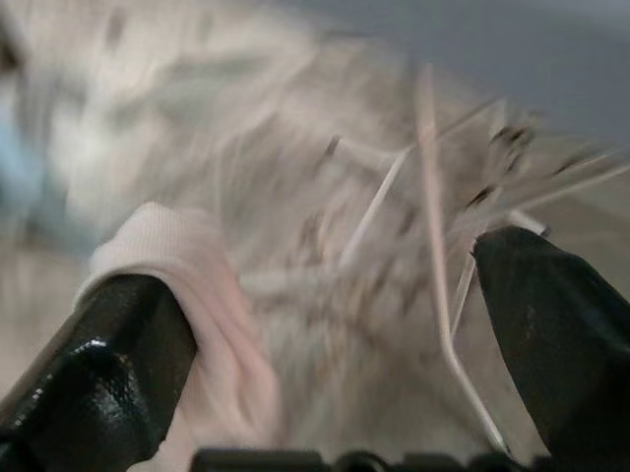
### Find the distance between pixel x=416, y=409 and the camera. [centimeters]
74 centimeters

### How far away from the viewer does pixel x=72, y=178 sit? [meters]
0.87 meters

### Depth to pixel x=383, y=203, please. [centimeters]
93 centimeters

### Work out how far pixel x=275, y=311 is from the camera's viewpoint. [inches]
31 inches

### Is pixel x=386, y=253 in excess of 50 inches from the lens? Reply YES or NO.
NO

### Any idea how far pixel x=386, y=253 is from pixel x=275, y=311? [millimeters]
273 millimeters

